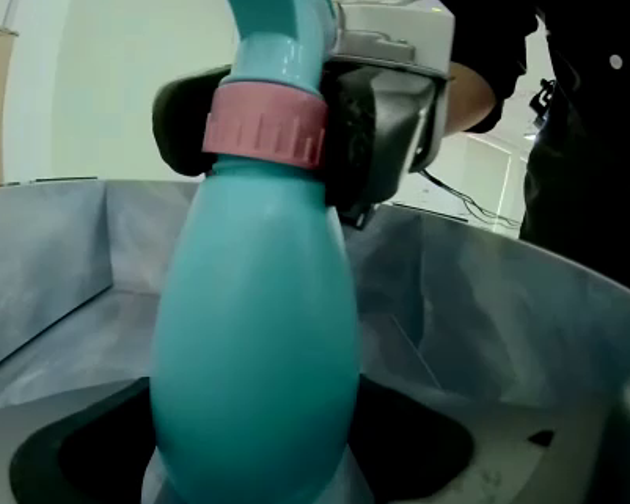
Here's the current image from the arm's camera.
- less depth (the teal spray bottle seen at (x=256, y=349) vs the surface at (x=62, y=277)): teal spray bottle seen at (x=256, y=349)
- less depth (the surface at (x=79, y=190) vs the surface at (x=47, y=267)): surface at (x=47, y=267)
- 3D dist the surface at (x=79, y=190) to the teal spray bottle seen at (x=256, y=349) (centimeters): 25.1
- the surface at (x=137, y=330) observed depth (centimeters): 16.8
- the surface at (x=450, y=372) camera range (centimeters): 17.4
